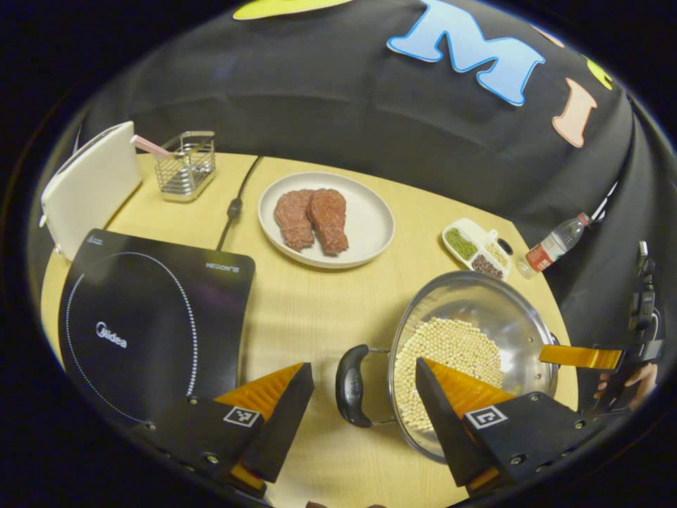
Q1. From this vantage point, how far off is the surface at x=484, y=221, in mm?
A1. It's roughly 512 mm from the lens.

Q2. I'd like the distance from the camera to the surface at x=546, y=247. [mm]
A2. The surface at x=546, y=247 sits about 335 mm away.

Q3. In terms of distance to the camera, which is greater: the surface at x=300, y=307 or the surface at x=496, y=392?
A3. That's the surface at x=300, y=307.

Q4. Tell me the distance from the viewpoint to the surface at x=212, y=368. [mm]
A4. The surface at x=212, y=368 sits about 145 mm away.

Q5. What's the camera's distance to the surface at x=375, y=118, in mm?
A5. The depth is 403 mm.

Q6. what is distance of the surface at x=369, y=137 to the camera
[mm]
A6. Somewhere near 443 mm.

